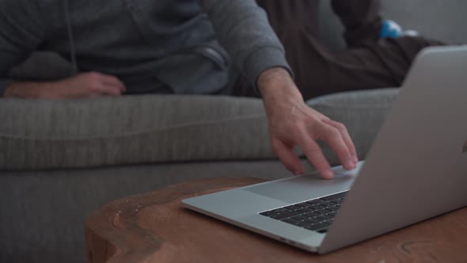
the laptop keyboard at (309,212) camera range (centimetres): 111.5
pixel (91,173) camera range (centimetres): 171.3
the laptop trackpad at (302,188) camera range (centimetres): 122.0
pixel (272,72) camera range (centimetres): 145.1
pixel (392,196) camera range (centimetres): 104.1
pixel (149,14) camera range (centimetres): 177.7
